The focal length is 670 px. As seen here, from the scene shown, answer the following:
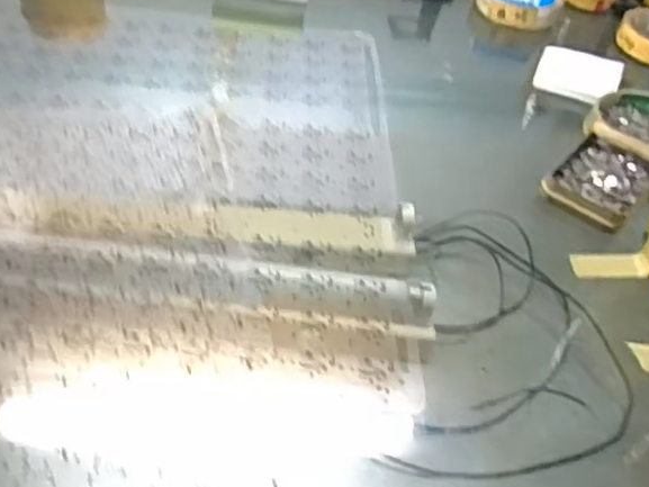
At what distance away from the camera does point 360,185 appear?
50.5cm

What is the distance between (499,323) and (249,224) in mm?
314

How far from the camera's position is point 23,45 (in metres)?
0.562

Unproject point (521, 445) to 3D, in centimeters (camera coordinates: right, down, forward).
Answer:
(15.6, 16.7, 57.9)

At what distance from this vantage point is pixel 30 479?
301 mm

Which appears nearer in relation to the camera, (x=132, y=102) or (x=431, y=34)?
(x=132, y=102)

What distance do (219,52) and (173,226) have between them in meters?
0.230

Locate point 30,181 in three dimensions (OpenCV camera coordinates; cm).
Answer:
(-20.5, -4.3, 44.4)

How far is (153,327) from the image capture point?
1.238ft

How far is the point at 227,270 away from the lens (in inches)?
16.56

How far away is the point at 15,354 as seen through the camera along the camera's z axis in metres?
0.347

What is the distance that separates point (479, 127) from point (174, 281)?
1.659 feet

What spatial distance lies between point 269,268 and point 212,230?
0.160 ft

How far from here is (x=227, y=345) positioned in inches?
14.94

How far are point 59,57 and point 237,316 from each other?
1.036ft

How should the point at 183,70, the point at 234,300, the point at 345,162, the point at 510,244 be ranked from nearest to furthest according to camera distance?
the point at 234,300 < the point at 345,162 < the point at 183,70 < the point at 510,244

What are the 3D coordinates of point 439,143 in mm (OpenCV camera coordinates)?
(126, -116, 815)

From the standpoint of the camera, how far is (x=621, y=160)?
0.569 m

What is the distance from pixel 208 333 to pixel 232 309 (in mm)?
23

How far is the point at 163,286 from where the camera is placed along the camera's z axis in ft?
1.317

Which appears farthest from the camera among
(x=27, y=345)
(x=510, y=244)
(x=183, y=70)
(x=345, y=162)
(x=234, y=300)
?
(x=510, y=244)

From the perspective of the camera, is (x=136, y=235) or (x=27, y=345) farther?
(x=136, y=235)

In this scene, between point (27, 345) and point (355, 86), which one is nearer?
point (27, 345)
